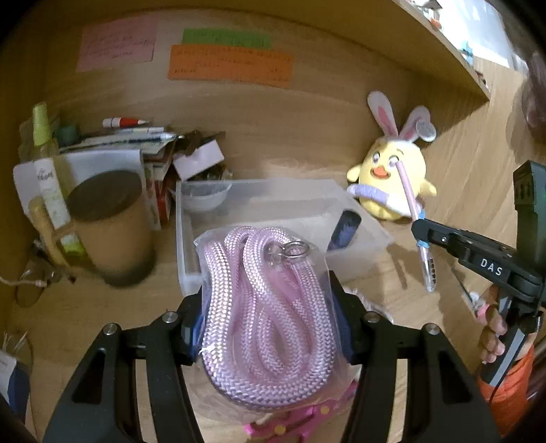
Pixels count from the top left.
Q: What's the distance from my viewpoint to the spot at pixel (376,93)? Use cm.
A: I'd say 35.3 centimeters.
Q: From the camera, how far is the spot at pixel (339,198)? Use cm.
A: Maybe 34.7 centimeters.
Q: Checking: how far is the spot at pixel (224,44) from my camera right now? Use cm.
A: Somewhere near 24.8 centimeters.
